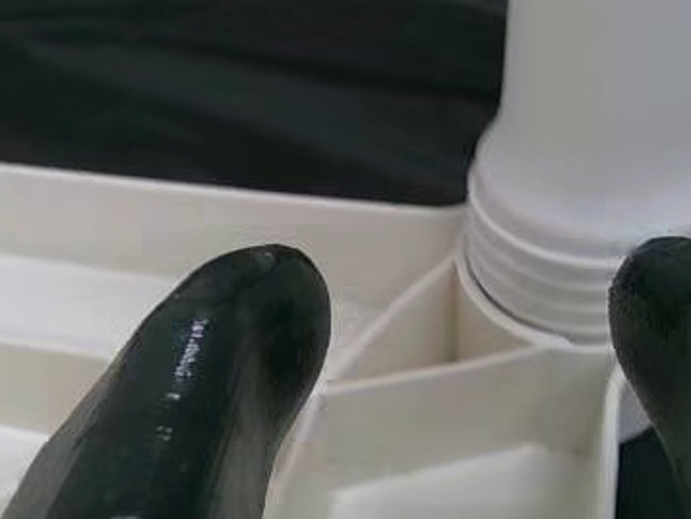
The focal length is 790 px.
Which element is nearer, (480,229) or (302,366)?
(302,366)

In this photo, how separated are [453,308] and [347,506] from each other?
0.050m

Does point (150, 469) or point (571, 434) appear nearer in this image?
point (150, 469)

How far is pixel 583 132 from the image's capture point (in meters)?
0.144

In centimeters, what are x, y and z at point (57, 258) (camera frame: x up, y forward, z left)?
(0.1, 21.4, 7.6)

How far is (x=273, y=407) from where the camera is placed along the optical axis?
8.2 centimetres

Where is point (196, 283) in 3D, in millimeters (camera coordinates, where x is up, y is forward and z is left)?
(-2, 83, 15)

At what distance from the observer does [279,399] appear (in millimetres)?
85

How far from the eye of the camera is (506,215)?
161mm

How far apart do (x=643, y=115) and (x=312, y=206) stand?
85 millimetres

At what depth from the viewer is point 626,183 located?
147 mm

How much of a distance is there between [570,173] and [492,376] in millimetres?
43

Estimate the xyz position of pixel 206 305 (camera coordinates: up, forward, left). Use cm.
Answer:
(-0.4, 7.8, 1.3)

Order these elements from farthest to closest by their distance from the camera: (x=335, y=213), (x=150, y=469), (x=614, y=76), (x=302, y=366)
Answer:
(x=335, y=213) > (x=614, y=76) > (x=302, y=366) > (x=150, y=469)

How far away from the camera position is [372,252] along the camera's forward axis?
0.641 ft

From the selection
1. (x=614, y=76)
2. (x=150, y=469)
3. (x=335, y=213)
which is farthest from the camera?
(x=335, y=213)

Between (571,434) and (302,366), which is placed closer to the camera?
(302,366)

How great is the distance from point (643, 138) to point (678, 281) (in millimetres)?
66

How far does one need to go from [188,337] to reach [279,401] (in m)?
0.016

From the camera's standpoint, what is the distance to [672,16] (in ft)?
0.416

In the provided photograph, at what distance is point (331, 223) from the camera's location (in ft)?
0.640

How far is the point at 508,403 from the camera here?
15.9 cm

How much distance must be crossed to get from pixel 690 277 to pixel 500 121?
8.7 cm
